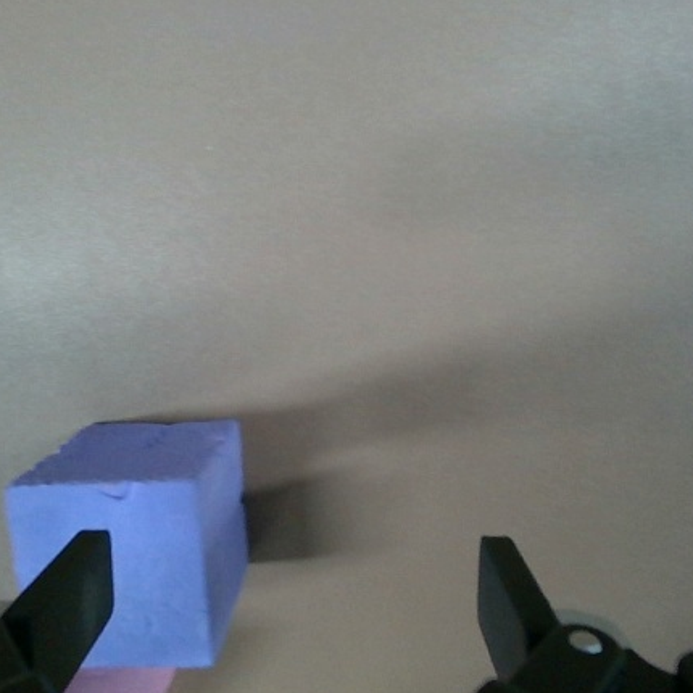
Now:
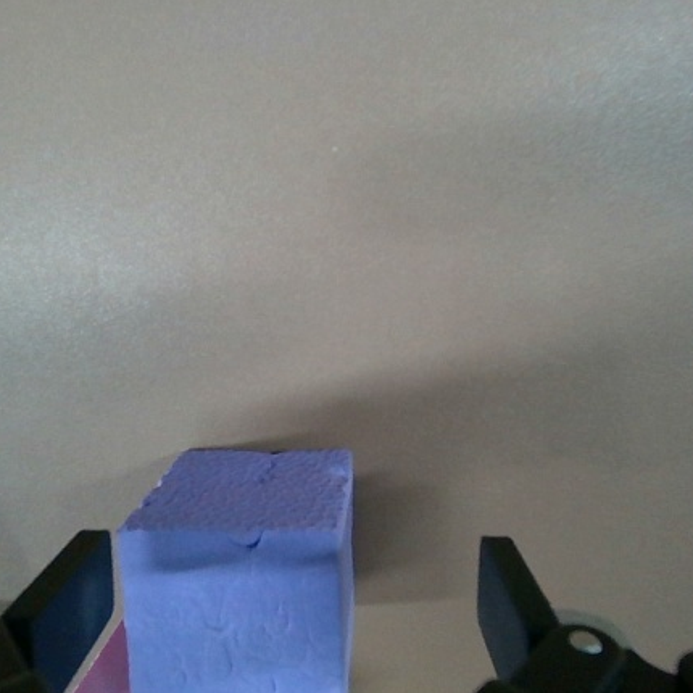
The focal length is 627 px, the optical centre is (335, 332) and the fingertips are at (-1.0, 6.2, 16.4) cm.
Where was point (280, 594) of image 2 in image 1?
[149, 539]
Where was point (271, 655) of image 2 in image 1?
[145, 594]
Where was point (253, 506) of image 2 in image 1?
[131, 465]
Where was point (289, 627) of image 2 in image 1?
[159, 569]
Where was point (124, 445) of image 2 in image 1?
[40, 423]
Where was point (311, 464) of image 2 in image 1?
[196, 432]
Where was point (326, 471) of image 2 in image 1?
[207, 437]
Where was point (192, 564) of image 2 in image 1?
[70, 515]
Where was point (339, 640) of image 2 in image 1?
[204, 579]
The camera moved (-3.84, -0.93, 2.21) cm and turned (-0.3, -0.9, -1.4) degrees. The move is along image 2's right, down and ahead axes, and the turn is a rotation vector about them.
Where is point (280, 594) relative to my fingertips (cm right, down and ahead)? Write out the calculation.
In image 1: (149, 539)
Lens distortion: small
Corrected for the turn = (149, 539) rotated by (0.3, 0.9, 1.4) degrees = (155, 530)
Shift in x = 155 − 280 = -125 px
Pixels from centre = 155 − 335 = -180 px
Depth = (focal length × move right − pixels from centre × move ahead) ÷ shift = (627 × (-3.84) − (-180) × 2.21) ÷ (-125) = (-2407.68 − (-397.8)) ÷ (-125) = -2009.88 ÷ (-125) = 16.1 cm
Right of the camera = (x − centre x) × depth ÷ focal length = (280 − 335) × 16.1 ÷ 627 = -1.4 cm
Down from the camera = (y − centre y) × depth ÷ focal length = (594 − 332) × 16.1 ÷ 627 = 6.7 cm
From the fingertips = (right, down, depth) − fingertips = (-1.4, 6.7, 16.1) − (-1.0, 6.2, 16.4) = (-0.4, 0.5, -0.3) cm
Would the fingertips close on that exact spot? yes
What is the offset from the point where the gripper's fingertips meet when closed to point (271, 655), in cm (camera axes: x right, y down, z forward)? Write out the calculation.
In image 1: (145, 594)
Lens distortion: small
Corrected for the turn = (145, 594) rotated by (0.3, 0.9, 1.4) degrees = (150, 584)
Shift in x = 150 − 271 = -121 px
Pixels from centre = 150 − 335 = -185 px
Depth = (focal length × move right − pixels from centre × move ahead) ÷ shift = (627 × (-3.84) − (-185) × 2.21) ÷ (-121) = (-2407.68 − (-408.85)) ÷ (-121) = -1998.83 ÷ (-121) = 16.5 cm
Right of the camera = (x − centre x) × depth ÷ focal length = (271 − 335) × 16.5 ÷ 627 = -1.7 cm
Down from the camera = (y − centre y) × depth ÷ focal length = (655 − 332) × 16.5 ÷ 627 = 8.5 cm
From the fingertips = (right, down, depth) − fingertips = (-1.7, 8.5, 16.5) − (-1.0, 6.2, 16.4) = (-0.7, 2.3, 0.1) cm
Would the fingertips close on that exact spot? no
